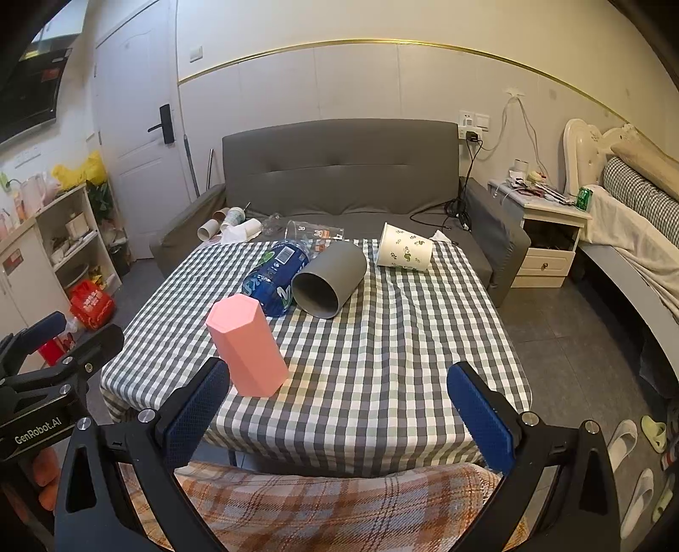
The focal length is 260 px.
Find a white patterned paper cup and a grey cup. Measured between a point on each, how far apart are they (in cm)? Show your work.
White patterned paper cup: at (402, 248), depth ≈ 38.7 cm
Grey cup: at (317, 292), depth ≈ 37.1 cm
Offset across the image ≈ 14.3 cm
Depth offset = 38.7 - 37.1 = 1.6 cm
Straight-line distance = √(offset across the image² + depth offset²) = √(14.3² + 1.6²) = 14.4 cm
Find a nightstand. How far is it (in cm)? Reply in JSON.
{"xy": [550, 238], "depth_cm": 112.0}
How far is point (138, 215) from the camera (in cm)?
147.4
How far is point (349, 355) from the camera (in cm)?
29.3
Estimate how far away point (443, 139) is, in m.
0.996
